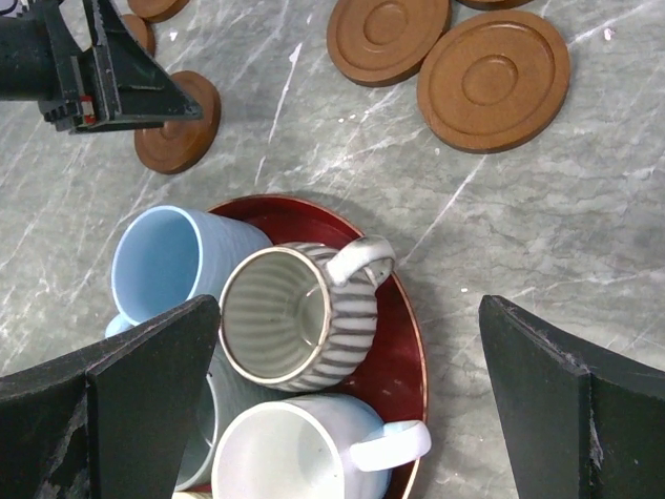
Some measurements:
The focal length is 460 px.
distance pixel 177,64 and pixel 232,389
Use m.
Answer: roughly 0.374 metres
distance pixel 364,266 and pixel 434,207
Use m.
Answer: roughly 0.092 metres
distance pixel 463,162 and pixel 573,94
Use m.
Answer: roughly 0.087 metres
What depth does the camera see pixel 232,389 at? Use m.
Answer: roughly 0.298 metres
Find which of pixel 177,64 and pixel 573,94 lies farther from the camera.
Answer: pixel 177,64
